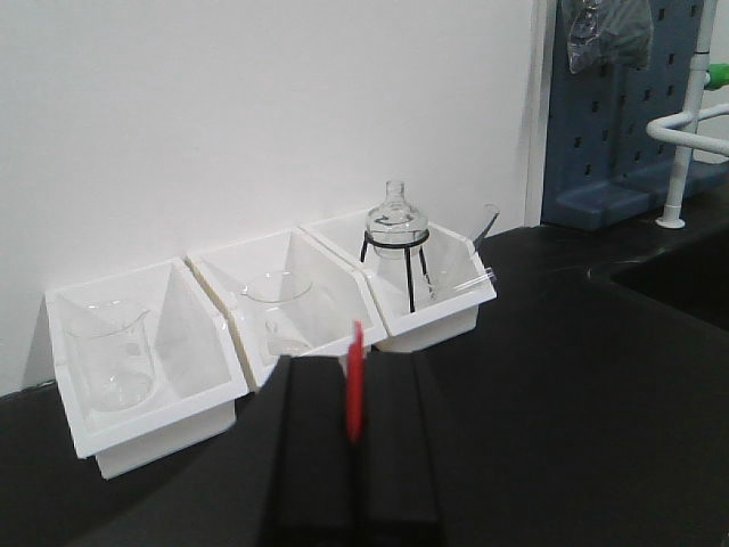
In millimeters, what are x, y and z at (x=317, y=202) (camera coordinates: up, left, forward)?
(66, 46, 789)

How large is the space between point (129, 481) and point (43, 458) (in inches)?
4.07

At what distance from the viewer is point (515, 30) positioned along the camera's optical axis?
2.822ft

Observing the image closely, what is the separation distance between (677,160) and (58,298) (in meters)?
0.937

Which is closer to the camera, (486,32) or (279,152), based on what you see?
(279,152)

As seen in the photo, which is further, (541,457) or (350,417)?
(541,457)

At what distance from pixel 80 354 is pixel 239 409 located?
0.172 meters

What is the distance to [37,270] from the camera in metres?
0.633

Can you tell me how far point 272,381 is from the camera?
4.19 inches

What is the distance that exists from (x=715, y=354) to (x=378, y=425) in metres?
0.692

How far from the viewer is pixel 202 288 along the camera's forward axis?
661 millimetres

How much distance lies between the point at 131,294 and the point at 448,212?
1.641ft

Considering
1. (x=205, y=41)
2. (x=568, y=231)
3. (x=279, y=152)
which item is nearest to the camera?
(x=205, y=41)

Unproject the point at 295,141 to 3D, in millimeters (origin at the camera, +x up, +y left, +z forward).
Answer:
(141, 72, 741)

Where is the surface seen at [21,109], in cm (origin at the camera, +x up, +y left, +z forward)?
(14.1, 33.4, 57.6)

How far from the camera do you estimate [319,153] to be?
764 mm

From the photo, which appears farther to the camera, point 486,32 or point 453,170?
point 453,170

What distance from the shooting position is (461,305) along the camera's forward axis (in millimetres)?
663

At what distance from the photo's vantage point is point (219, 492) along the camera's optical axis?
0.241 feet

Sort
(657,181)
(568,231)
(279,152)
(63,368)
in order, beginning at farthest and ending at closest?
(657,181) > (568,231) > (279,152) > (63,368)

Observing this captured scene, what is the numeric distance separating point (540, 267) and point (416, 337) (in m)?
0.304

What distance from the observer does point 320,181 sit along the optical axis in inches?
30.70

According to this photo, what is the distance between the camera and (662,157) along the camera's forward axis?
1.118 m
